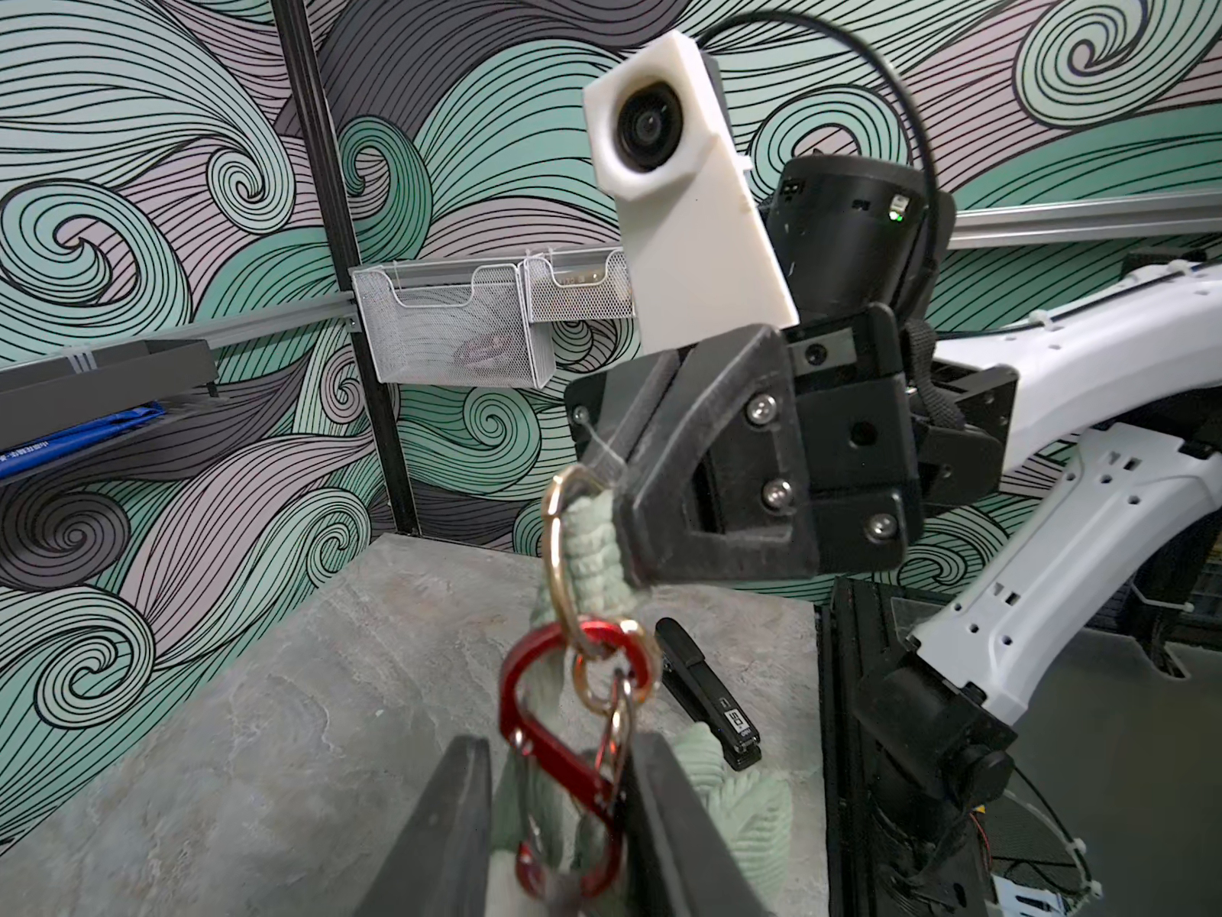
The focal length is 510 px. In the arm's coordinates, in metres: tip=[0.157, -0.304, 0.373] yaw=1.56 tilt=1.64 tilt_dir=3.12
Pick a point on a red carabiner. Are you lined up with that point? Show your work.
Red carabiner: at (531, 740)
Going straight down, the gripper lands at: (556, 758)
Error right in the picture ≈ -0.002 m
Error up in the picture ≈ -0.009 m (measured in the arm's xy plane; from this camera angle, the point appears above the landing spot)
Picture right, in the arm's axes = (cos(yaw), sin(yaw)) = (cos(1.56), sin(1.56)) = (0.011, 1.000)
Picture up, in the arm's axes = (-sin(yaw), cos(yaw)) = (-1.000, 0.011)
Move = error right × picture right + error up × picture up = -0.002 × (0.011, 1.000) + (-0.009) × (-1.000, 0.011) = (0.009, -0.002) m
New position = tip + move = (0.157, -0.304) + (0.009, -0.002) = (0.166, -0.306) m
Length of the move = √(0.009² + (-0.002)²) = 0.009 m
Lined up (within 0.02 m)? 0.009 < 0.02, so yes
